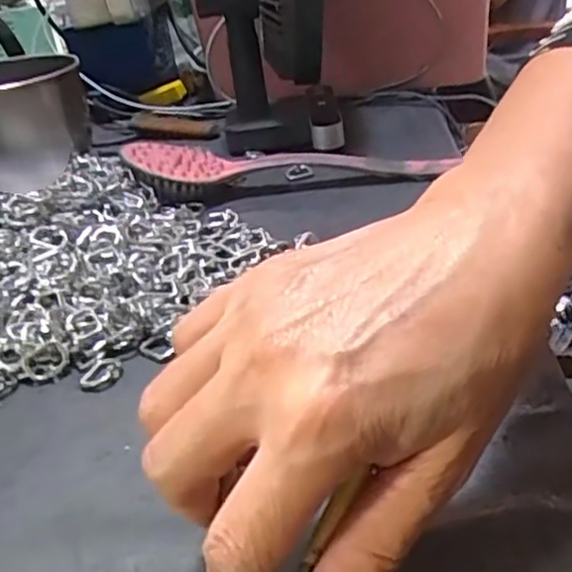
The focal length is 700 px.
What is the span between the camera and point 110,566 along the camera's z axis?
251 mm

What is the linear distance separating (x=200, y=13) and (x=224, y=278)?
295 millimetres

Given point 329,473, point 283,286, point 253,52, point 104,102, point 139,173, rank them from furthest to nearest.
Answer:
point 104,102 → point 253,52 → point 139,173 → point 283,286 → point 329,473

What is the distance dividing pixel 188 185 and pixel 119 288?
13.8 cm

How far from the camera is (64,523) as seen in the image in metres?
0.276

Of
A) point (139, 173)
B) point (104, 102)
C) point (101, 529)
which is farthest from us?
point (104, 102)

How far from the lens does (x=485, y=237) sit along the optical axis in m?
0.192

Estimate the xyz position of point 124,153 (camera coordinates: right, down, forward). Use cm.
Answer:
(-12.1, -10.0, 53.0)

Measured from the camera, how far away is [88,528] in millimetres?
271

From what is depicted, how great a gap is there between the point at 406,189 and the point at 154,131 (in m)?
0.319

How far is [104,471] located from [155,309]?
0.109 m

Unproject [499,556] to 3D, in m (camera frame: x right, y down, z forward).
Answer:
(0.071, 0.090, 0.235)

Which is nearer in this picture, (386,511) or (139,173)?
(386,511)

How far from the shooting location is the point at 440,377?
0.177m

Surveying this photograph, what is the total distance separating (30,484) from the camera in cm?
30.2

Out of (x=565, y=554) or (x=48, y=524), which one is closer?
(x=565, y=554)

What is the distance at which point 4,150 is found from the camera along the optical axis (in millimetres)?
595

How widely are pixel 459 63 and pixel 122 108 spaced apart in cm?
36.6

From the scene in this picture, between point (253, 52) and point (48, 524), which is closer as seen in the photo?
point (48, 524)

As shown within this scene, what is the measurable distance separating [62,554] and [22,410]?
10.5cm

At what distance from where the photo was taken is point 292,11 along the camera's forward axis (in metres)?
0.548

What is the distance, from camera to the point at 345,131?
601 millimetres

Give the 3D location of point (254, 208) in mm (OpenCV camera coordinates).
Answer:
(-23, -58, 520)
